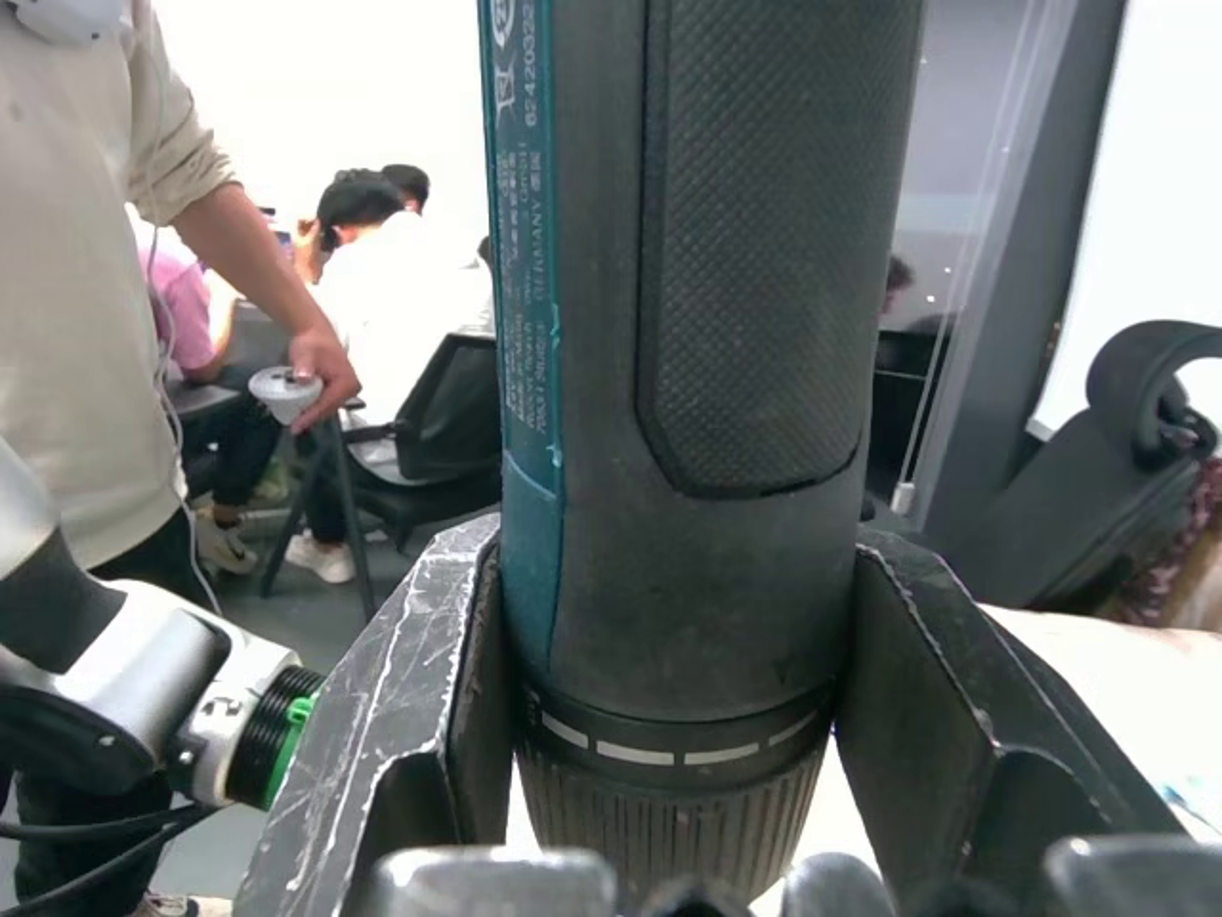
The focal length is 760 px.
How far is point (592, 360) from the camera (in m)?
0.06
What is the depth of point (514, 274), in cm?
6.5
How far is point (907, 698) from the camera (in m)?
0.07
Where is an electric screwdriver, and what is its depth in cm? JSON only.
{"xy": [690, 329], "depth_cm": 6.0}
